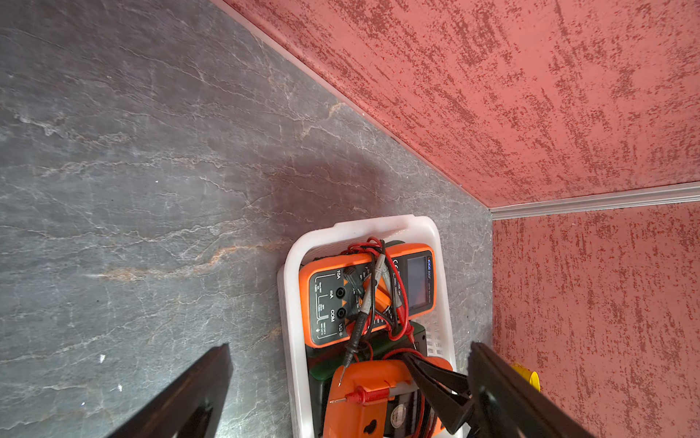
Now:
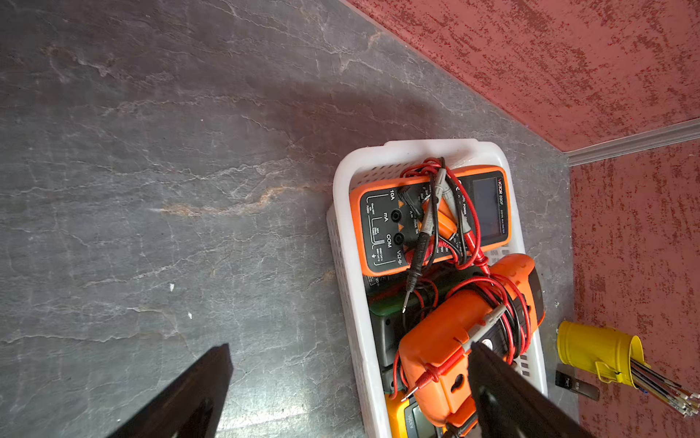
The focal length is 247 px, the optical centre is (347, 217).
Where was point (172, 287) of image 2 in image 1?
[102, 358]
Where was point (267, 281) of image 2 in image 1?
[210, 344]
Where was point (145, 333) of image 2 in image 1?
[63, 413]
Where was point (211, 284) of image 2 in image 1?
[148, 352]
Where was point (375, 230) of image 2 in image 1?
[321, 307]
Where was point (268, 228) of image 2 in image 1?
[216, 289]
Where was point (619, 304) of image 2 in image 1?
[525, 341]
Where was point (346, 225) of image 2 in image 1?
[294, 304]
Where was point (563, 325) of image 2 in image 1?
hidden
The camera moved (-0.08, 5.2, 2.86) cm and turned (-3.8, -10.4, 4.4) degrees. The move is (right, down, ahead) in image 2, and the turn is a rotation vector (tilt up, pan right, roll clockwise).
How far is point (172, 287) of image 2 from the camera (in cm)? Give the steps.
Same point in image 1: (102, 358)
Lens distortion: small, but non-square pixels can throw off triangulation
Estimated depth: about 21.8 cm
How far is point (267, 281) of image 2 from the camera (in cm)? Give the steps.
Same point in image 1: (210, 344)
Lens distortion: small, but non-square pixels can throw off triangulation
Estimated depth: about 25.9 cm
